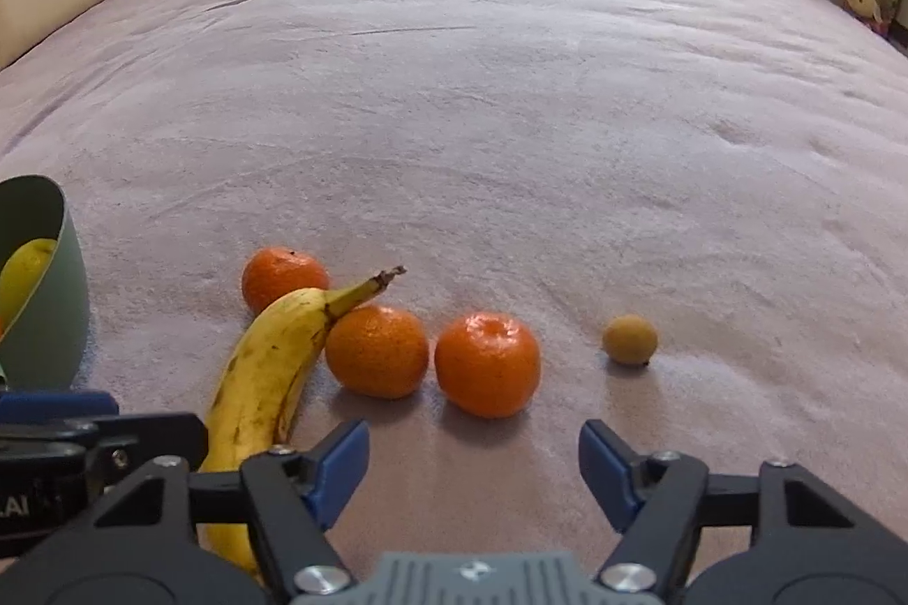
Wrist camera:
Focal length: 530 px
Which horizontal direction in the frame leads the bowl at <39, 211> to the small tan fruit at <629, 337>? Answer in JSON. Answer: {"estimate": "right"}
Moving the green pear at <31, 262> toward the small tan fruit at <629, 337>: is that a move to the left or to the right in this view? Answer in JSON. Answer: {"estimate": "right"}
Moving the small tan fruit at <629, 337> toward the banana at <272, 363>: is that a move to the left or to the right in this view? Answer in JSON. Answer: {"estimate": "left"}
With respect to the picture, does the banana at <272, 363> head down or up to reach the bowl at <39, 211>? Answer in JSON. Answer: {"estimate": "up"}
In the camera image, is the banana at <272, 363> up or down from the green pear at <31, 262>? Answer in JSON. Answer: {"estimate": "down"}
